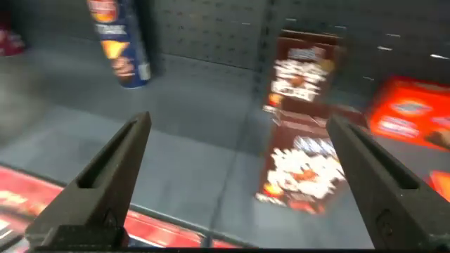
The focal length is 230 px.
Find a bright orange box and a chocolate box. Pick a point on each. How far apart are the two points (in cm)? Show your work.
Bright orange box: pixel (410, 109), depth ≈ 35.7 cm
Chocolate box: pixel (308, 51), depth ≈ 34.9 cm
Difference across the image ≈ 18.6 cm
Depth difference = 35.7 - 34.9 = 0.8 cm
Straight-line distance = √(difference across the image² + depth difference²) = √(18.6² + 0.8²) = 18.6 cm
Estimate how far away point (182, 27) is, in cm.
41.5
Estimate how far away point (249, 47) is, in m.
0.408
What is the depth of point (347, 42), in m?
0.363
